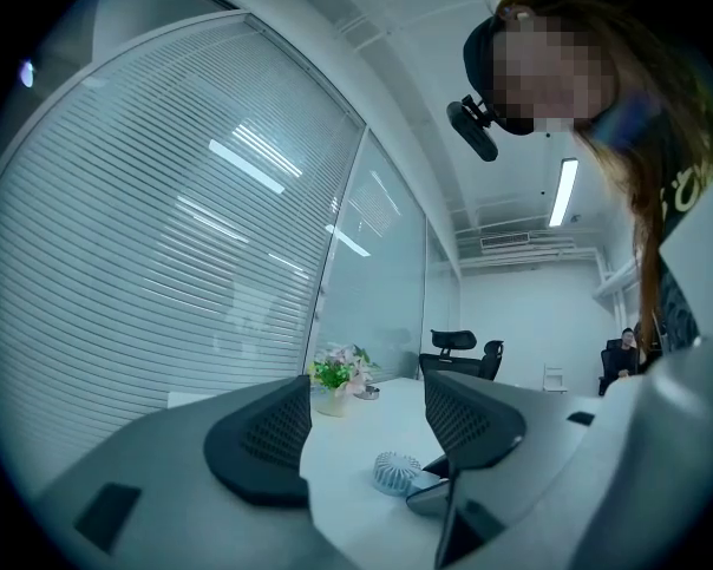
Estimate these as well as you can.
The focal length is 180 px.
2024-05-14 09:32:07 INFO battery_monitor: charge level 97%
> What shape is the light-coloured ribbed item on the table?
Roughly round
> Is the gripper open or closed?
Open
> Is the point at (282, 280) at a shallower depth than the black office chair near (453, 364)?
Yes
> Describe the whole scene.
This is a wide-angle view of an office-like room with glass partitions, blinds and bright ceiling lights. A white table holds flowers and a small ribbed object, with a black office chair beyond it. A person with long hair and headgear leans in at the upper right, and another person sits in the background.
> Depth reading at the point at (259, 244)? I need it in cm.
48.6
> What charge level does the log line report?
The log line reports a charge level of 97%.
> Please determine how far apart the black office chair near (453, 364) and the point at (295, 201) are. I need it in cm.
127.9
